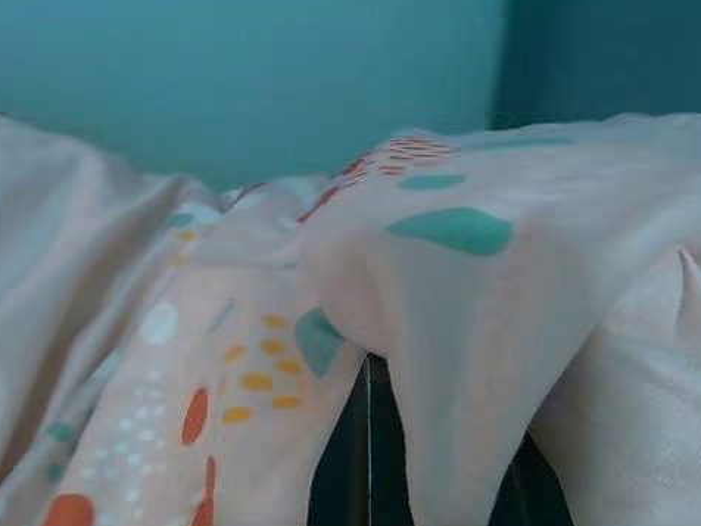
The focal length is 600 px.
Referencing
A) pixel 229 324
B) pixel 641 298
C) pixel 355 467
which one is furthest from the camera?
pixel 229 324

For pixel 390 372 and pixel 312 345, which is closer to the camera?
pixel 390 372

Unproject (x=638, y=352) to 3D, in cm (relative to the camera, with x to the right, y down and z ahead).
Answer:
(4.3, 1.3, 8.9)

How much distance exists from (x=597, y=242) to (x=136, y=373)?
0.450 feet

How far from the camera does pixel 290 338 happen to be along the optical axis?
5.33 inches

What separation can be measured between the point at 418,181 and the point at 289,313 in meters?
0.04

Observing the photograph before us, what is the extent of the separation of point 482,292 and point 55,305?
188mm

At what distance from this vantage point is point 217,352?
0.15 meters

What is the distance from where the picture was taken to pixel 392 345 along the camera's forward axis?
74mm

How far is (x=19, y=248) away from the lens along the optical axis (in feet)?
0.80

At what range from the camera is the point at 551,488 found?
6.6cm

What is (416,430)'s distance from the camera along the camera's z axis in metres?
0.07

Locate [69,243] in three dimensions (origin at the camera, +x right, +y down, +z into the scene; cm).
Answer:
(-11.2, -0.8, 24.3)

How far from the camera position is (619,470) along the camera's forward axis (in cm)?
8.2

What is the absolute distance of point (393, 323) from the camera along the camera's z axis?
0.07 metres

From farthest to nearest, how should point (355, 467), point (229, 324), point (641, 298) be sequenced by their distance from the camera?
point (229, 324), point (641, 298), point (355, 467)

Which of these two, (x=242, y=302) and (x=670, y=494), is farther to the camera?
(x=242, y=302)

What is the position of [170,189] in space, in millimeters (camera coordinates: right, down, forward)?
(-85, -34, 284)

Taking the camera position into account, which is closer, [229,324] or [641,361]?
[641,361]

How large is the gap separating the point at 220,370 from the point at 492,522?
96 millimetres

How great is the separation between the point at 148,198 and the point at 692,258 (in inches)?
8.98

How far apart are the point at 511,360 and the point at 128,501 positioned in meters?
0.12

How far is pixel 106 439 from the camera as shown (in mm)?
165
